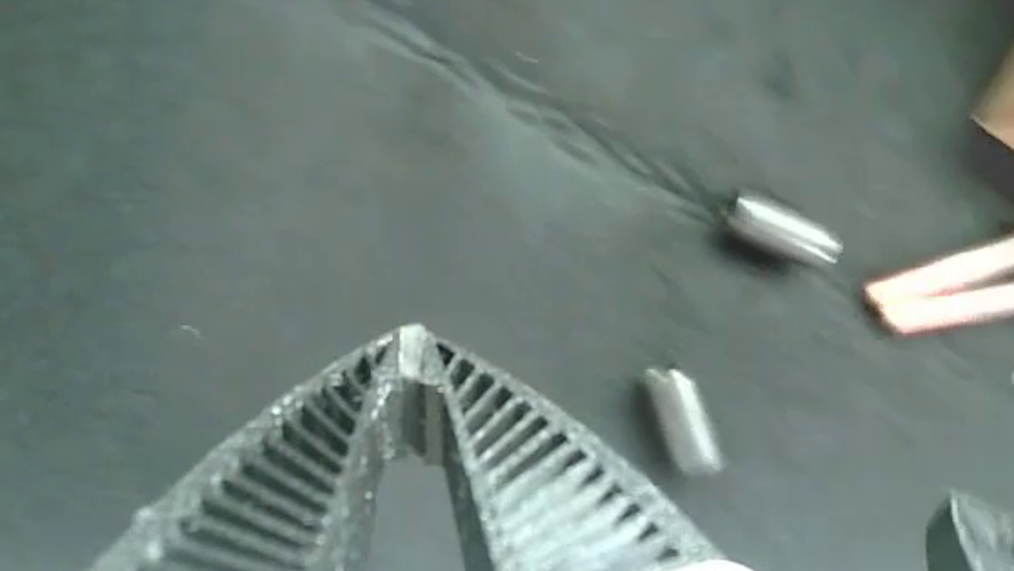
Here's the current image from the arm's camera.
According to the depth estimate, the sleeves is 11 inches from the camera.
